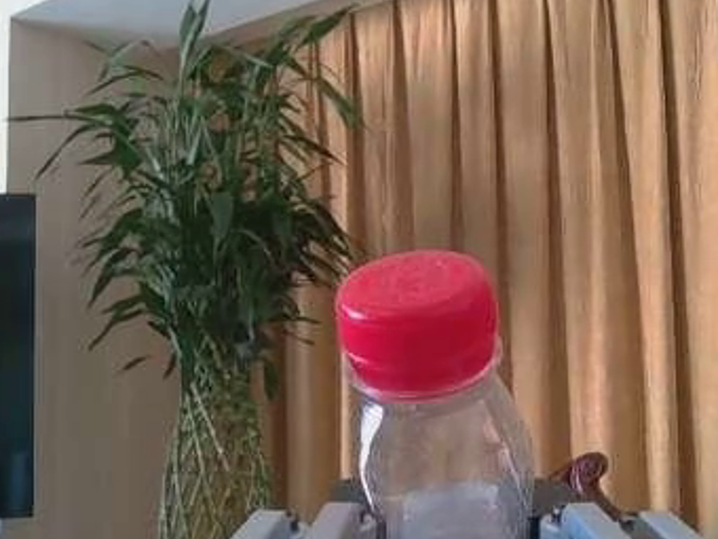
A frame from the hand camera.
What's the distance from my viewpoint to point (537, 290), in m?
2.464
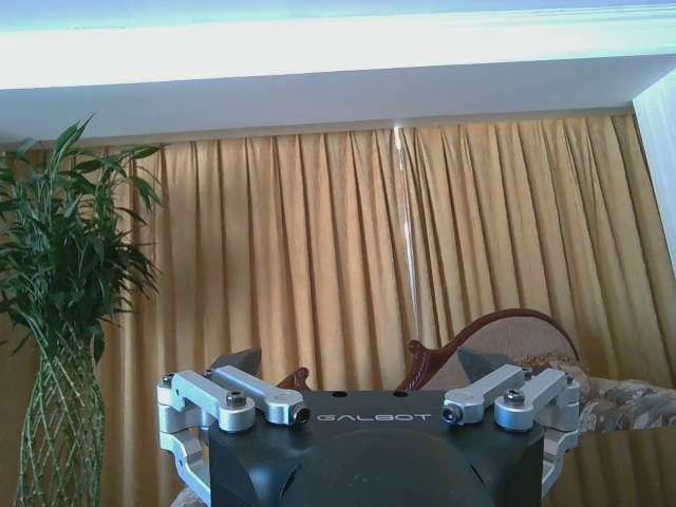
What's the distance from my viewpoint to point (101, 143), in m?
2.518
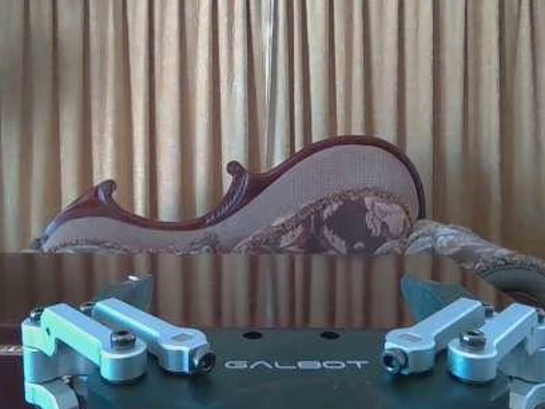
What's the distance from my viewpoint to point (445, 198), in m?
2.832
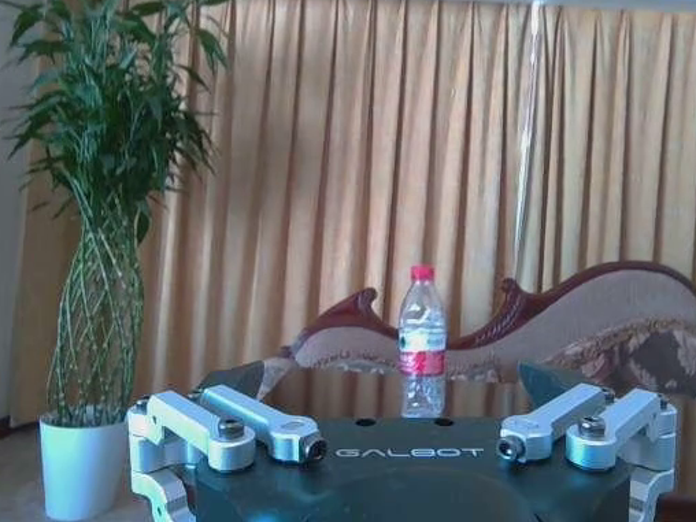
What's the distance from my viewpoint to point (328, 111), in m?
2.723
